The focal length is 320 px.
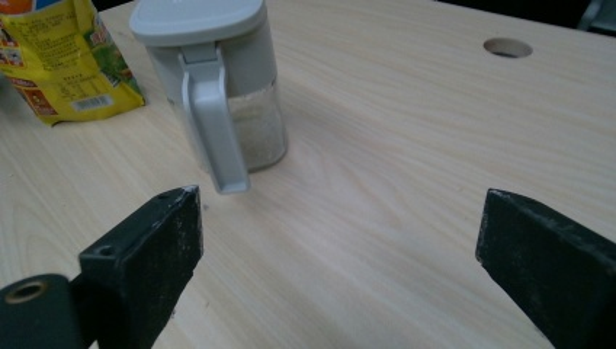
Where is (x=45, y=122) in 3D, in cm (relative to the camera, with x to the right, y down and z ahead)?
(-25.0, -4.9, 30.0)

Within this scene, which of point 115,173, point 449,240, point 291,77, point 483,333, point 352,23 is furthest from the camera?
point 352,23

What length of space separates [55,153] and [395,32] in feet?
1.264

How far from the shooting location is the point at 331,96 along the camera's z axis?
307 mm

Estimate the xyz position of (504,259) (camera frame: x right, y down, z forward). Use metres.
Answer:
(0.052, 0.022, 0.082)

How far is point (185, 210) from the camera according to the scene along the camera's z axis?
0.084 metres

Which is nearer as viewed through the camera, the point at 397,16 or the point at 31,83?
the point at 31,83

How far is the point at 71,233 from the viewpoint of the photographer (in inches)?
8.58

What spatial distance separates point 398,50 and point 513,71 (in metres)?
0.119

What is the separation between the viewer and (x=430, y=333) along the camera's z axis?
0.527 ft

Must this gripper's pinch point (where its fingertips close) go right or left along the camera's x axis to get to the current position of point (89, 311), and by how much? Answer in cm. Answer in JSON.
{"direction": "left", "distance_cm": 4.9}

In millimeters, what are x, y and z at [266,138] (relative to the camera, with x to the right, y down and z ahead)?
(-29, -25, 227)

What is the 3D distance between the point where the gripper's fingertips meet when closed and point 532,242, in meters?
0.059

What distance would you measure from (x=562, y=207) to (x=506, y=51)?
227 mm

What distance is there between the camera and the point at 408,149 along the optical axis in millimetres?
251

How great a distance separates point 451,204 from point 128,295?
20.1cm

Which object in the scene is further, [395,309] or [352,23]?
[352,23]

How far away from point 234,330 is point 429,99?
0.249 m

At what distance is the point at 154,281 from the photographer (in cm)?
6.9

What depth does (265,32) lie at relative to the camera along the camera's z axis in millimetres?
183

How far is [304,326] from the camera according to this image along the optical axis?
16.7 cm

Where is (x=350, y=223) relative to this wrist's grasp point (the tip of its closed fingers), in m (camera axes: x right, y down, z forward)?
(0.020, 0.026, 0.096)

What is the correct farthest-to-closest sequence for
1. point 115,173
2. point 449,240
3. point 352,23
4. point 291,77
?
point 352,23 > point 291,77 > point 115,173 > point 449,240

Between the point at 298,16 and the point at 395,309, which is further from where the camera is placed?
the point at 298,16

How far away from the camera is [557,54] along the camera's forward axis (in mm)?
333

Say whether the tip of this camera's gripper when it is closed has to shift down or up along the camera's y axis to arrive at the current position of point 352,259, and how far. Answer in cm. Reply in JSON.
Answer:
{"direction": "down", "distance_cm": 4.5}

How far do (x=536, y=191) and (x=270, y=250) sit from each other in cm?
18.5
